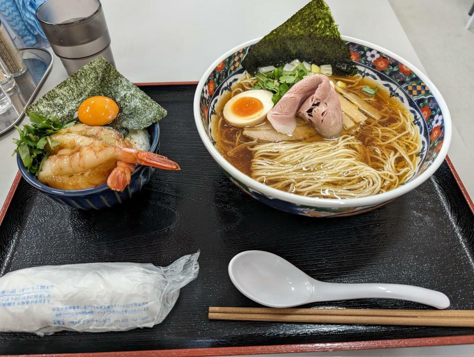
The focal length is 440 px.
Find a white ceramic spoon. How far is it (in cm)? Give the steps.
Pixel: (306, 290)
Opposite edges: (228, 271), (448, 301)
Size in the image = sqrt((448 - 228)^2 + (301 - 271)^2) = 222 px
True size: about 16.2 cm
Depth = focal length * true size / size in the image = 440 * 16.2 / 222 = 32.1 cm
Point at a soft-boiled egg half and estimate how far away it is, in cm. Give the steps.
Pixel: (248, 108)
Opposite edges: (224, 118), (273, 95)
Size in the image = sqrt((273 - 224)^2 + (118 - 95)^2) = 54 px
True size: about 5.1 cm
Depth = focal length * true size / size in the image = 440 * 5.1 / 54 = 41.6 cm
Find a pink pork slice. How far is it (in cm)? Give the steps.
Pixel: (308, 108)
Opposite edges: (266, 114), (339, 103)
Size in the image = sqrt((339 - 266)^2 + (114 - 103)^2) = 74 px
True size: about 6.6 cm
Depth = focal length * true size / size in the image = 440 * 6.6 / 74 = 39.2 cm
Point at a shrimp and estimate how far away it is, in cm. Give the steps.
Pixel: (95, 160)
Opposite edges: (43, 161), (177, 164)
Size in the image = sqrt((177 - 43)^2 + (164 - 161)^2) = 134 px
True size: about 10.6 cm
Depth = focal length * true size / size in the image = 440 * 10.6 / 134 = 34.8 cm
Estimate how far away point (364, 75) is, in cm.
44.1
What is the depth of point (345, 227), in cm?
36.0
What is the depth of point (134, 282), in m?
0.312
